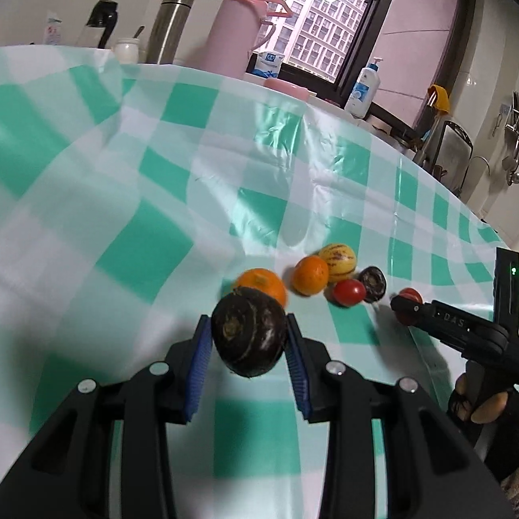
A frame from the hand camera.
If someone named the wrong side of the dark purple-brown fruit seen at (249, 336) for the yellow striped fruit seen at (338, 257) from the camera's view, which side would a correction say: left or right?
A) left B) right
B

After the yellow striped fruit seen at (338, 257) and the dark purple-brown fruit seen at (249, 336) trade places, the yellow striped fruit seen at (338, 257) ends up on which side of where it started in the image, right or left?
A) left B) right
A

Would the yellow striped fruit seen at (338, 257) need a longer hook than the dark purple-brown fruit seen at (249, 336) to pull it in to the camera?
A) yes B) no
A

